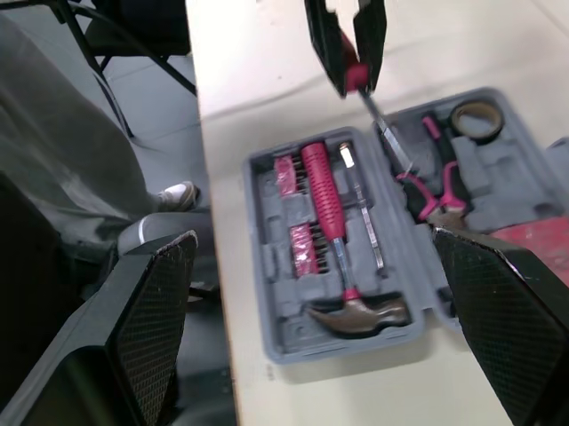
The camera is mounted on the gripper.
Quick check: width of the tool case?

About 5.6 inches

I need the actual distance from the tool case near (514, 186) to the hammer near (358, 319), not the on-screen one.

About 6.4 inches

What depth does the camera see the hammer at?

About 9.8 inches

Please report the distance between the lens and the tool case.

About 10.7 inches

